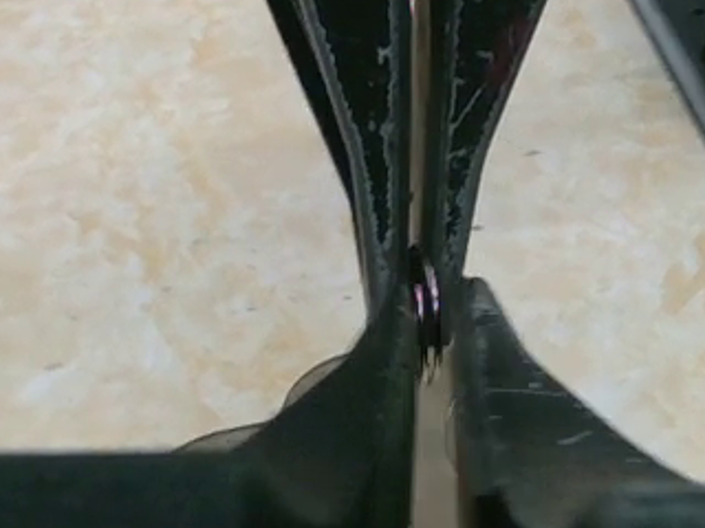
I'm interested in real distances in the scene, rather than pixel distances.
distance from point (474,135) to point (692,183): 32.6 cm
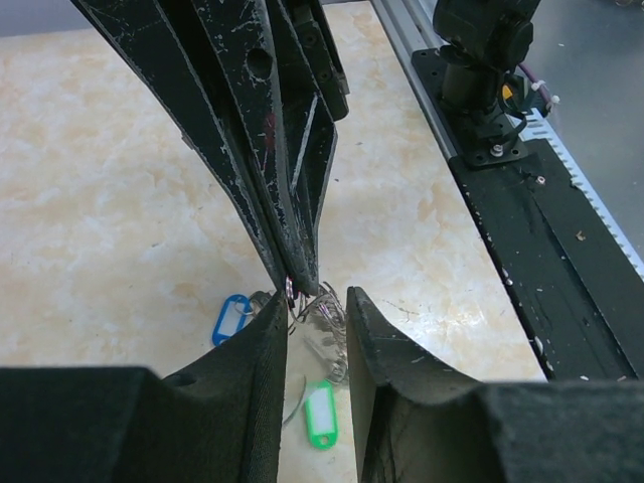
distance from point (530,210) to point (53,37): 63.7 cm
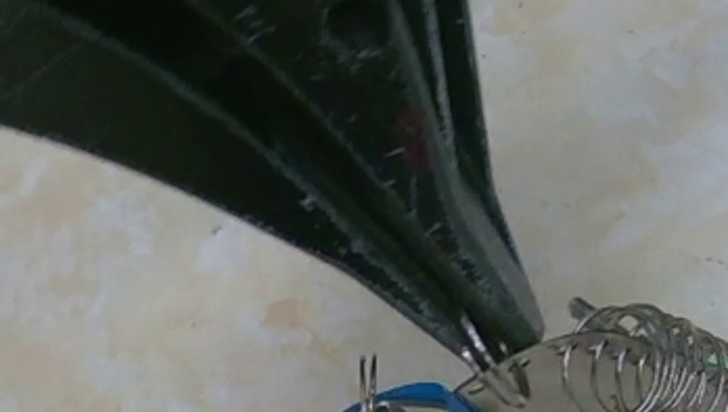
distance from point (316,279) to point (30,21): 29.6 cm
